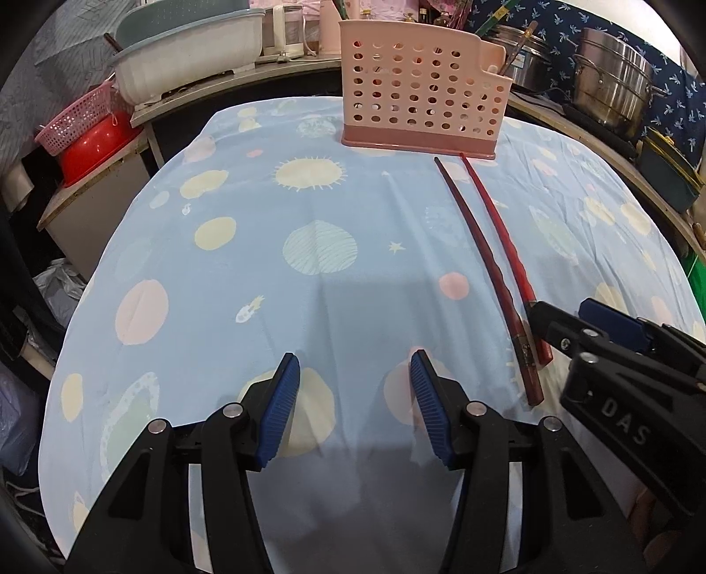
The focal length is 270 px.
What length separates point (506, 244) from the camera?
0.571 feet

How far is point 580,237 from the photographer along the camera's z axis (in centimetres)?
18.9

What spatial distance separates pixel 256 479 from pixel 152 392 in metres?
0.073

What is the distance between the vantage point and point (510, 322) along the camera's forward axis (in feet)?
0.447

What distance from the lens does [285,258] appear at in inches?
6.59

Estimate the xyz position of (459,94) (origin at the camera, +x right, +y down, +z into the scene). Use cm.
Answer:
(10.9, -19.8, 21.4)

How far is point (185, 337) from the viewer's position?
0.129m

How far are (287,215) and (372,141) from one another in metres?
0.148

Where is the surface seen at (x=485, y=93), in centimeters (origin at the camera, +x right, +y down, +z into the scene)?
(13.9, -20.4, 20.9)

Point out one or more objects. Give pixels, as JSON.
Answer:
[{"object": "red basin", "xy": [88, 133]}, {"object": "grey-white dish tub", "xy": [185, 53]}]

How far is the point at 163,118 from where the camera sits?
16.00 inches

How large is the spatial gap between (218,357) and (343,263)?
9.1 cm

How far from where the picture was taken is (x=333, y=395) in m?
0.116

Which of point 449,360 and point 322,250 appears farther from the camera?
point 322,250

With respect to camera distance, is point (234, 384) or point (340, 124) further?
point (340, 124)

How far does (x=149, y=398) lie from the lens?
0.341 ft

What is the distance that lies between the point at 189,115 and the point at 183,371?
62.4 centimetres

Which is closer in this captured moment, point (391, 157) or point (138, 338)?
point (138, 338)
